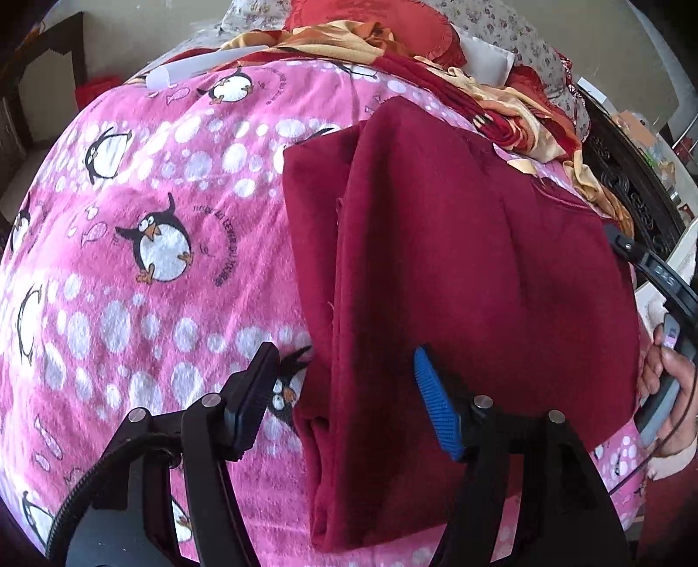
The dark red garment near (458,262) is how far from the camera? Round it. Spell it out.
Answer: Twelve centimetres.
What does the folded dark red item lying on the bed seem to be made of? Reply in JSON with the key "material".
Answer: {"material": "fabric"}
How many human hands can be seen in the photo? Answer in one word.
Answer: One
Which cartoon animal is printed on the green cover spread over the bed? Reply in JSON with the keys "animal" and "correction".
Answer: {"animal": "penguin", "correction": "The cover is pink, not green."}
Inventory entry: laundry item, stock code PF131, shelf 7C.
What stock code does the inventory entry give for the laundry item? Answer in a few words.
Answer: Stock code PF131
